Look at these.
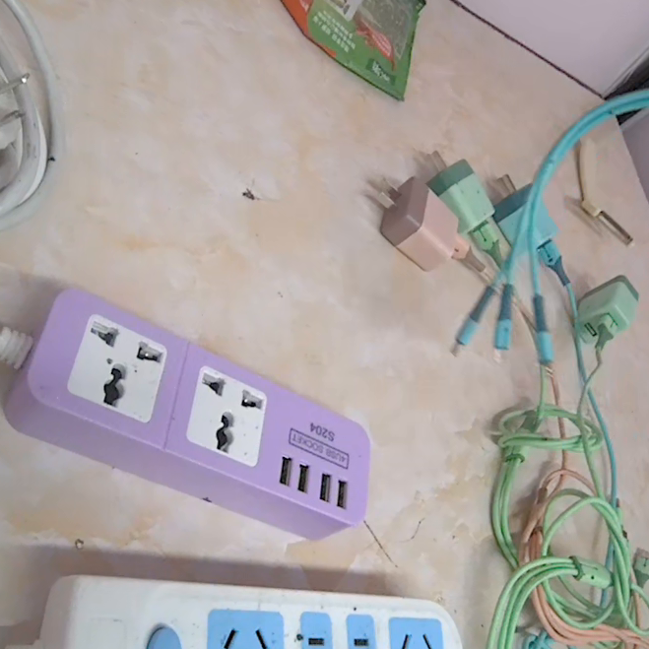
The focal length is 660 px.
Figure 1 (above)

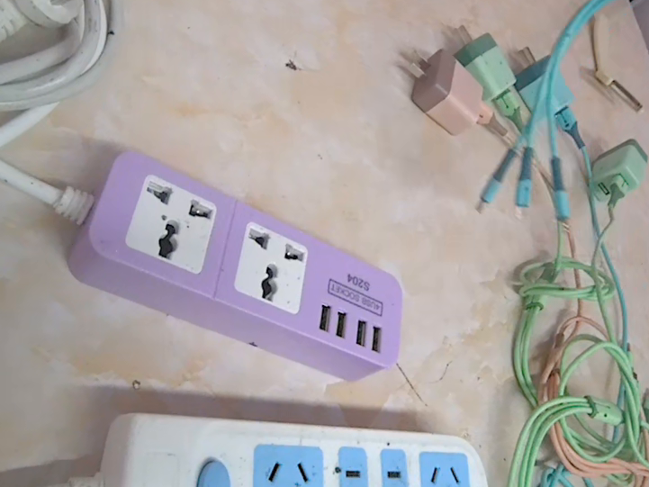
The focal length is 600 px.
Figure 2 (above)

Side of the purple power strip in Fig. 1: left.
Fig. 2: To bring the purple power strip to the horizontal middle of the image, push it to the right.
